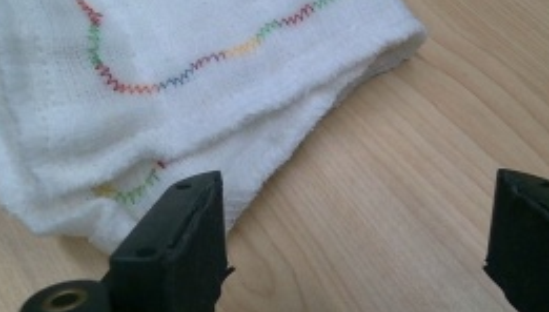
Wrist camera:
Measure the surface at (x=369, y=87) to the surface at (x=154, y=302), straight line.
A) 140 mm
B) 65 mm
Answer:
A
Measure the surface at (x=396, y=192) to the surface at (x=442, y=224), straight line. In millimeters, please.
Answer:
20 mm.
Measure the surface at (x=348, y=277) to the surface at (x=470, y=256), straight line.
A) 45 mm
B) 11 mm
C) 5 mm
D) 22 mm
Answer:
A
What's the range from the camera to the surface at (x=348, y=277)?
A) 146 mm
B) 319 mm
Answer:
A
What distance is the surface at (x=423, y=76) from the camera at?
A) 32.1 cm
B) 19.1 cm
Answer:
B
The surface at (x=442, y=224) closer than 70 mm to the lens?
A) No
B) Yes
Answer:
A
